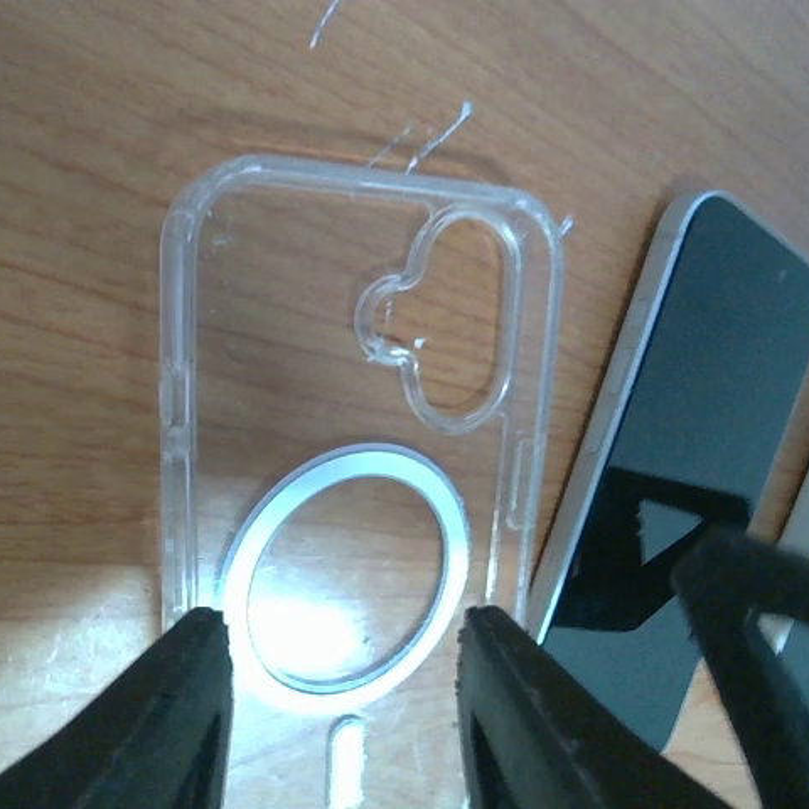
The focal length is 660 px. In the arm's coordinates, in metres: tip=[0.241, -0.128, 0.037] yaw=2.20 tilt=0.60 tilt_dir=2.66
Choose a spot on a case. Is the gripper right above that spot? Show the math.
Case: pixel (351, 479)
Spot straight below the gripper: (259, 572)
Error right in the picture ≈ 0.020 m
Error up in the picture ≈ 0.015 m
Picture right, in the arm's axes = (cos(yaw), sin(yaw)) = (cos(2.20), sin(2.20)) = (-0.589, 0.808)
Picture up, in the arm's axes = (-sin(yaw), cos(yaw)) = (-0.808, -0.589)
Move = error right * picture right + error up * picture up = 0.020 * (-0.589, 0.808) + 0.015 * (-0.808, -0.589) = (-0.024, 0.007) m
Target = tip + move = (0.241, -0.128) + (-0.024, 0.007) = (0.217, -0.121) m
Distance to move = sqrt((-0.024)^2 + 0.007^2) = 0.025 m
Lined up (within 0.02 m)? 0.025 >= 0.02, so no
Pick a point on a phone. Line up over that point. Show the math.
Phone: pixel (725, 312)
Spot straight below the gripper: (259, 572)
Error right in the picture ≈ 0.121 m
Error up in the picture ≈ 0.046 m
Picture right, in the arm's axes = (cos(yaw), sin(yaw)) = (cos(2.20), sin(2.20)) = (-0.589, 0.808)
Picture up, in the arm's axes = (-sin(yaw), cos(yaw)) = (-0.808, -0.589)
Move = error right * picture right + error up * picture up = 0.121 * (-0.589, 0.808) + 0.046 * (-0.808, -0.589) = (-0.108, 0.071) m
Target = tip + move = (0.241, -0.128) + (-0.108, 0.071) = (0.133, -0.057) m
Distance to move = sqrt((-0.108)^2 + 0.071^2) = 0.129 m
Lined up already (within 0.02 m)? 0.129 >= 0.02, so no
